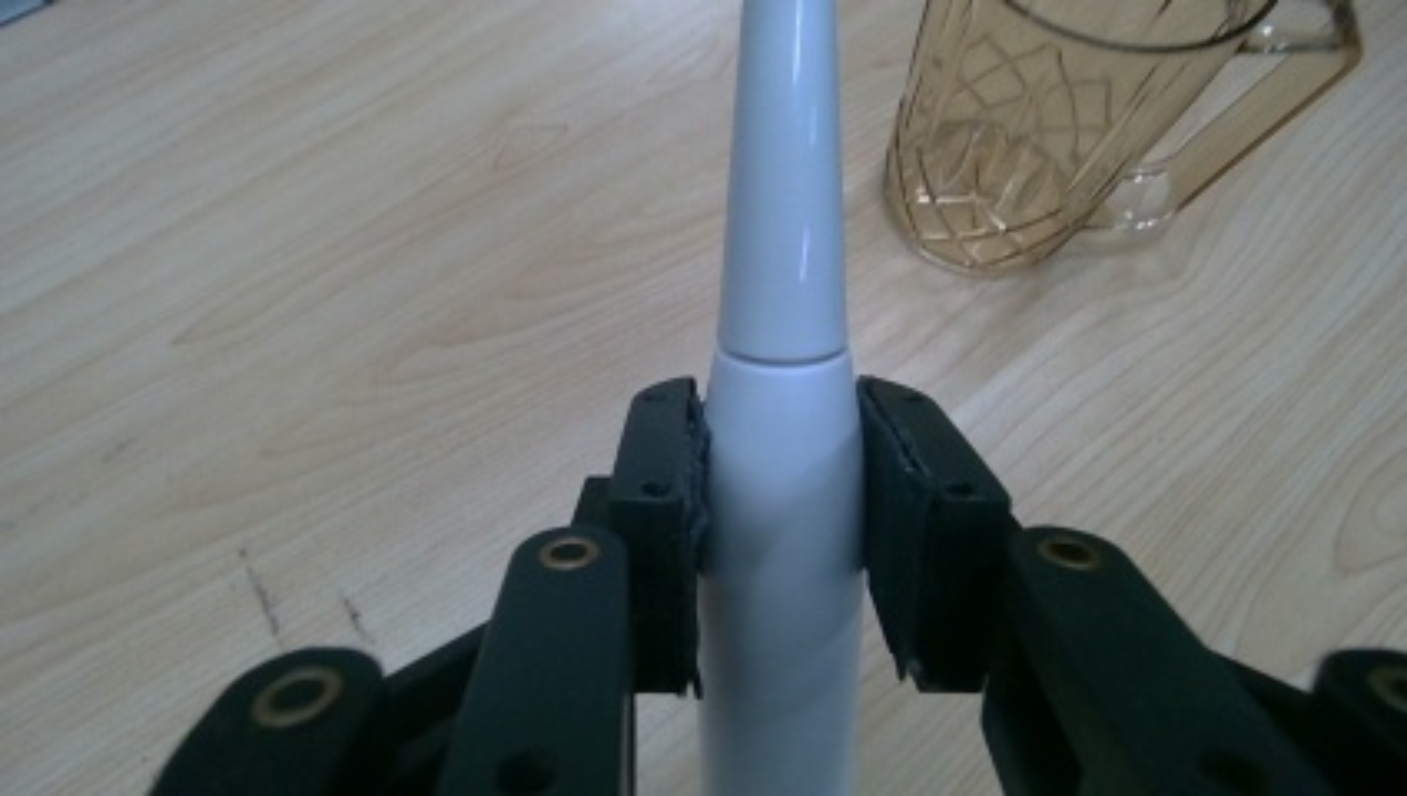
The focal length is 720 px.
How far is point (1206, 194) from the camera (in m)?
0.261
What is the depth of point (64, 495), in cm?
22.6
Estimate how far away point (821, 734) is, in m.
0.104
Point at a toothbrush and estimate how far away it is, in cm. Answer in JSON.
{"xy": [781, 432], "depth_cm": 8.6}
